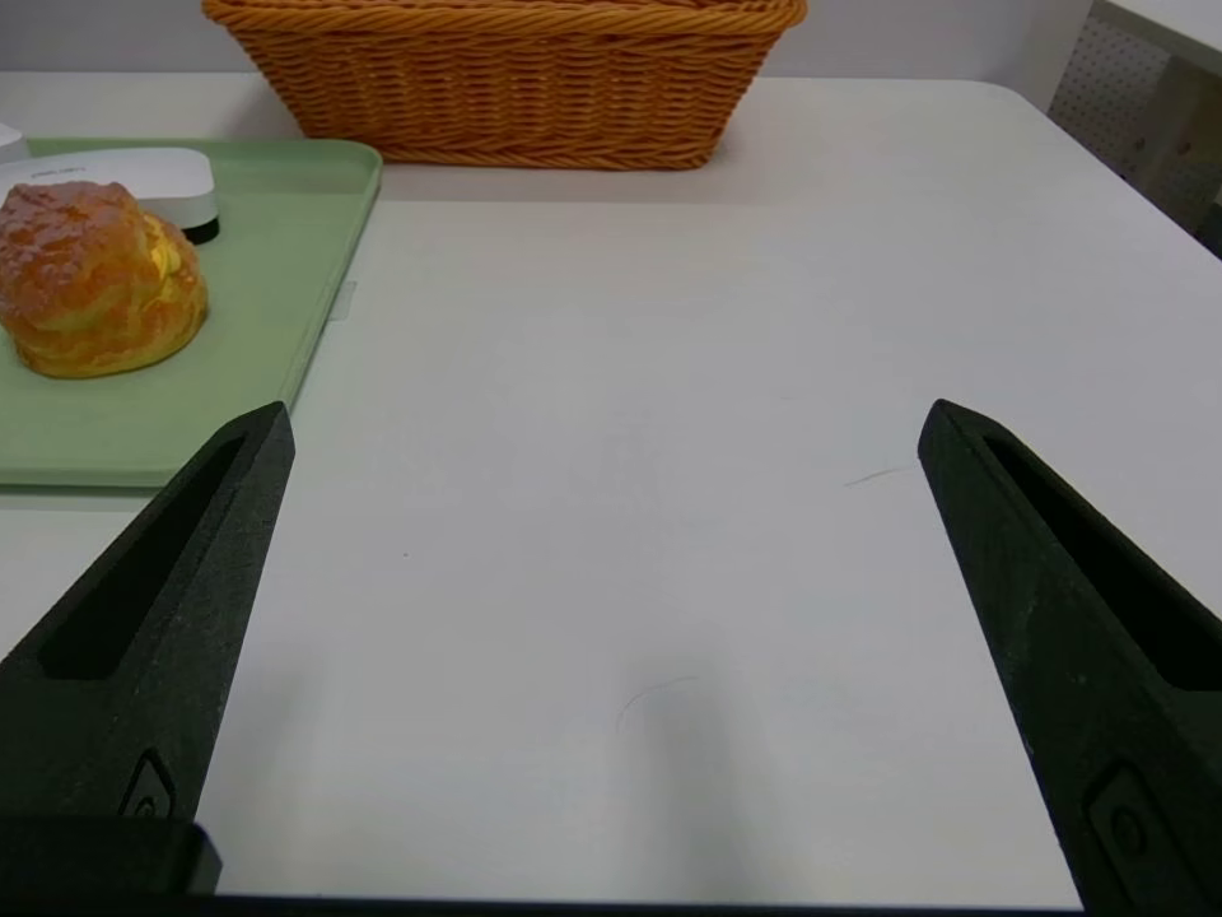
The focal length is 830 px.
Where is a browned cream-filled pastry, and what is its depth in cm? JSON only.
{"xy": [93, 282], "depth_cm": 28.3}
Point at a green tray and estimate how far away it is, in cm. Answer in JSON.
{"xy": [110, 431], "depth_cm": 28.4}
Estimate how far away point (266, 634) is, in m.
0.223
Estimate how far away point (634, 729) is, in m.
0.202
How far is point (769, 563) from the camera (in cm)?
24.1
